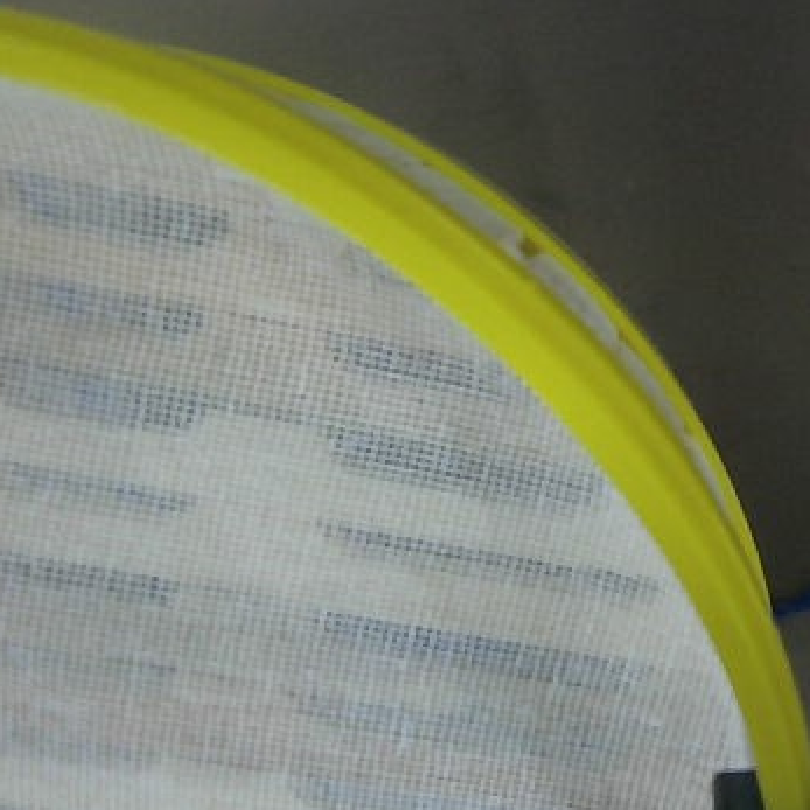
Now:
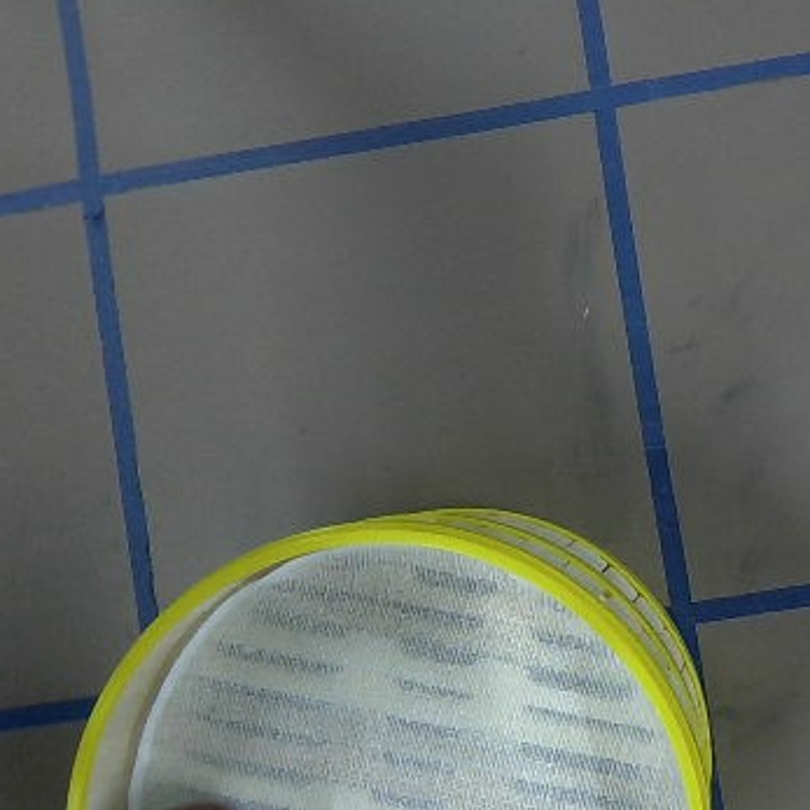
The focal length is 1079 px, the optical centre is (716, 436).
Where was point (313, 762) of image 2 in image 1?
out of view
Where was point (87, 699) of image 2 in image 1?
out of view
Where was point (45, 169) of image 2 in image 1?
out of view
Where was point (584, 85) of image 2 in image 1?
out of view
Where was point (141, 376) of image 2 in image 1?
out of view
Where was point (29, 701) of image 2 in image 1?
out of view
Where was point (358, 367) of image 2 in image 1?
out of view
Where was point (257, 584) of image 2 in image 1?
out of view
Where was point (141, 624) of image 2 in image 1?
out of view
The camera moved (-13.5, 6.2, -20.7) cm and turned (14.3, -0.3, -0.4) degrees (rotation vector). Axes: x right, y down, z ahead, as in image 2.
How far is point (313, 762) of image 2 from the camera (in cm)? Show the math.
Same point in image 1: out of view, so can't triangulate
Estimated depth: about 40.3 cm
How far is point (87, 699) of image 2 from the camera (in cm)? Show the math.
Same point in image 1: out of view, so can't triangulate
Estimated depth: about 49.8 cm
